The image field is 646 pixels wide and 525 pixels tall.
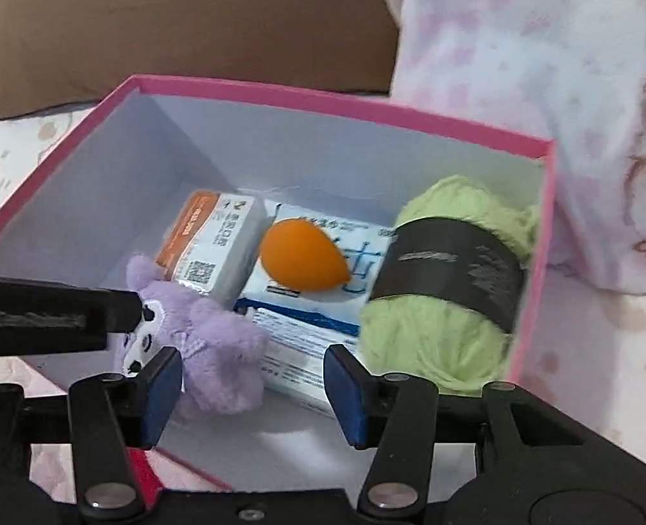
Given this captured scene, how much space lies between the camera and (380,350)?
0.722 feet

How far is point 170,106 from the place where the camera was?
31.9 centimetres

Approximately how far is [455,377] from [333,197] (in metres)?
0.170

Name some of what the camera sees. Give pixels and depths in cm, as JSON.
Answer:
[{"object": "green yarn ball", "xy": [446, 319], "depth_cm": 20.0}]

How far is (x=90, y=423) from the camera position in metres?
0.072

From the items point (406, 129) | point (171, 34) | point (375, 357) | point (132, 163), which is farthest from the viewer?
point (171, 34)

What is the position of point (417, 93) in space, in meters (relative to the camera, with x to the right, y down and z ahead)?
(0.064, -0.108, 0.293)

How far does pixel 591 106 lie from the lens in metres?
0.237

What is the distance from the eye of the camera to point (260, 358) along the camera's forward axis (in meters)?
0.246

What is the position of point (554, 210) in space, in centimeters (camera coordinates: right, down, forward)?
(14.2, -3.0, 26.5)

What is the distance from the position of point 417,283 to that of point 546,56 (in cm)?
16.4

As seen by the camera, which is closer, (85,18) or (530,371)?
(530,371)

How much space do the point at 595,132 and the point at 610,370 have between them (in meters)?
0.140

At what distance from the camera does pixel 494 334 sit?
0.654 ft

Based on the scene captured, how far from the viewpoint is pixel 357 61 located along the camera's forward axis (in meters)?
0.370

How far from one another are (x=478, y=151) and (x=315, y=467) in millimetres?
191

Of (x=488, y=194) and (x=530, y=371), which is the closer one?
(x=488, y=194)

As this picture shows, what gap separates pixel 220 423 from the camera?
264 mm
